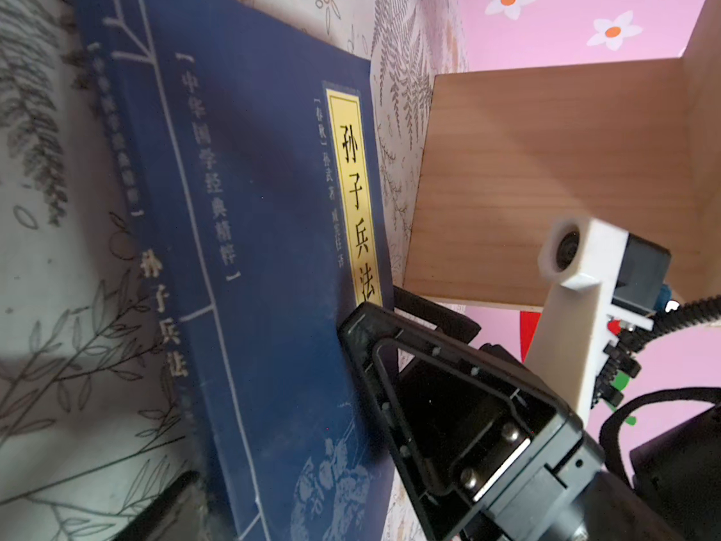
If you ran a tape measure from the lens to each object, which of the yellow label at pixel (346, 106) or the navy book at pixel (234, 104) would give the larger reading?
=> the yellow label
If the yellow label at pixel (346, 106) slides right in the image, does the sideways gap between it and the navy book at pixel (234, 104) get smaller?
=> no
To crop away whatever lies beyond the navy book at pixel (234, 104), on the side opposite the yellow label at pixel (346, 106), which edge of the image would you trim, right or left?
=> left
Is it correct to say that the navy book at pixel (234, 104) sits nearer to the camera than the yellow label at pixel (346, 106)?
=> yes
